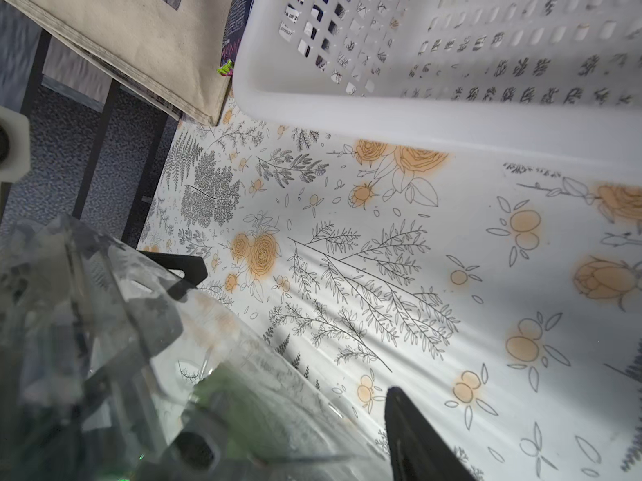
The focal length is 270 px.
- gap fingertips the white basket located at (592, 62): 20.0 cm
